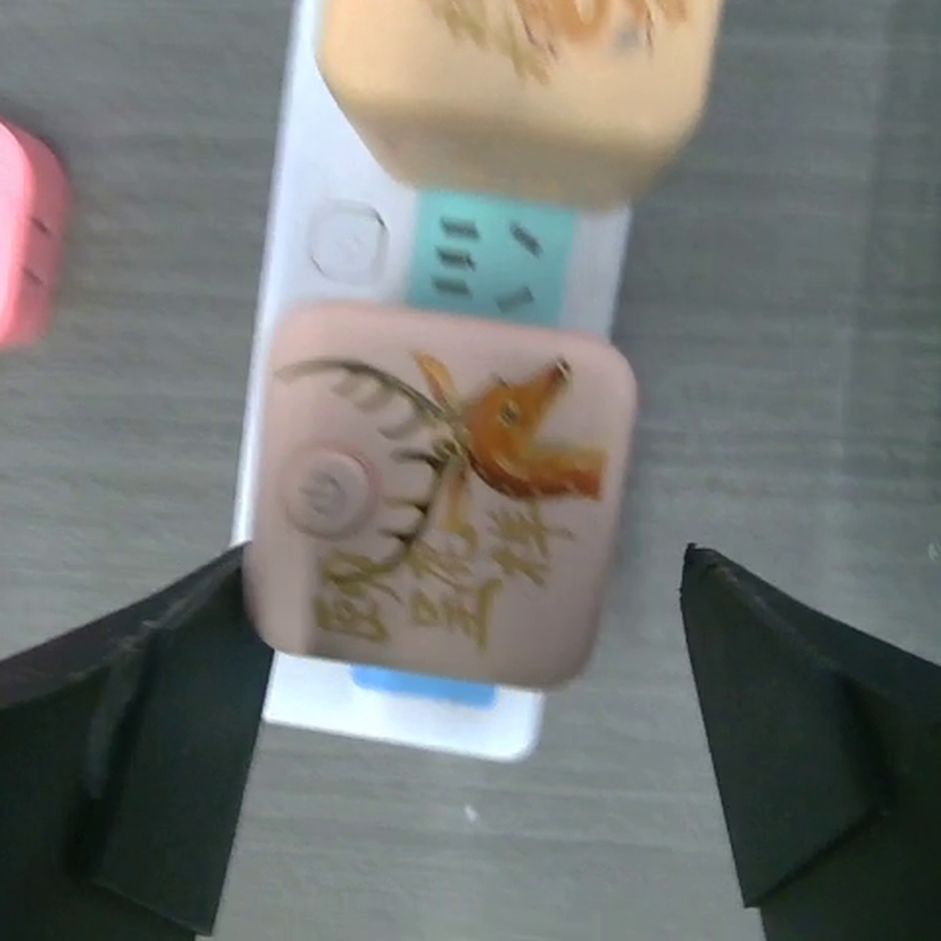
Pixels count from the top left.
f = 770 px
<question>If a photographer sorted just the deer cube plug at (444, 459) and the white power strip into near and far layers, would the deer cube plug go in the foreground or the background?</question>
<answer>the foreground</answer>
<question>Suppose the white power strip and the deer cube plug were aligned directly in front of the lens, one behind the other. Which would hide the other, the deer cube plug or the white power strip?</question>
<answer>the deer cube plug</answer>
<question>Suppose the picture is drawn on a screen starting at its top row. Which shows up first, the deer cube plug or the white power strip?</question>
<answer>the white power strip</answer>
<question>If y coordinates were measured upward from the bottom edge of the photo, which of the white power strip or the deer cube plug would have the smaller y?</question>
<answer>the deer cube plug</answer>
